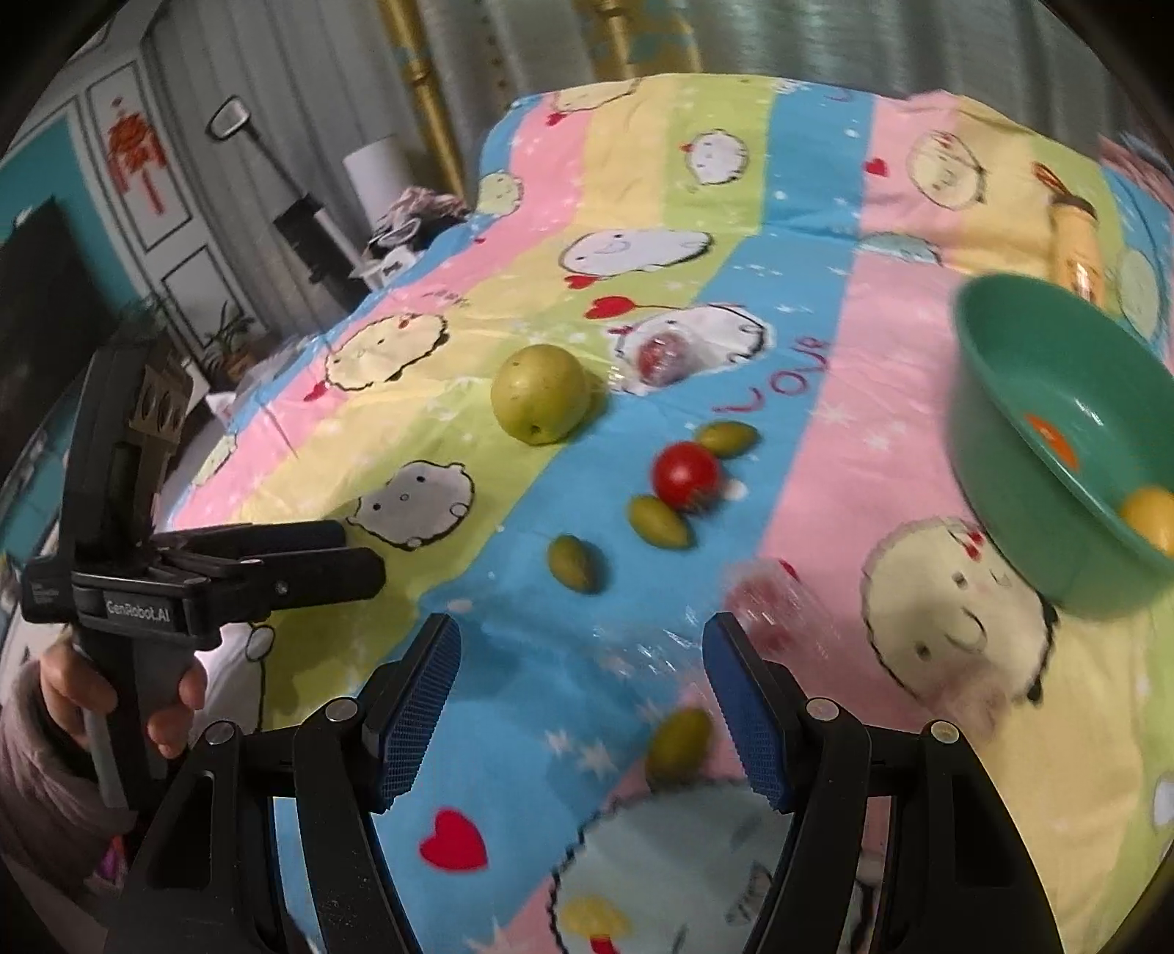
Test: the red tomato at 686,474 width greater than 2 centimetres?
Yes

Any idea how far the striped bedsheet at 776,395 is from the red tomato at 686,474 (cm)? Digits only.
9.7

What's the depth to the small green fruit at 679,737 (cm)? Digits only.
13.0

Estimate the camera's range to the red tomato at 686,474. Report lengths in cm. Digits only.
19.3

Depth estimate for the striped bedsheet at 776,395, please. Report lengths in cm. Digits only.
24.1

